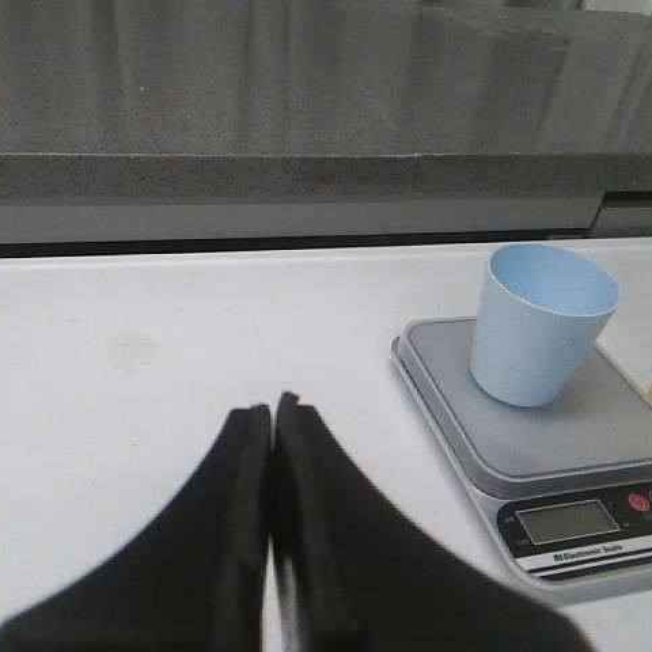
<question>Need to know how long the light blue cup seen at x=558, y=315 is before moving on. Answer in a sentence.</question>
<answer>My estimate is 4.0 inches.</answer>
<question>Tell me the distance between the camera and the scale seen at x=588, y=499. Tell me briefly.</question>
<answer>15.1 inches.</answer>
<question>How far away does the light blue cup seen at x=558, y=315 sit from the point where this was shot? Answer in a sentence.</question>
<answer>The camera is 14.2 inches from the light blue cup seen at x=558, y=315.</answer>
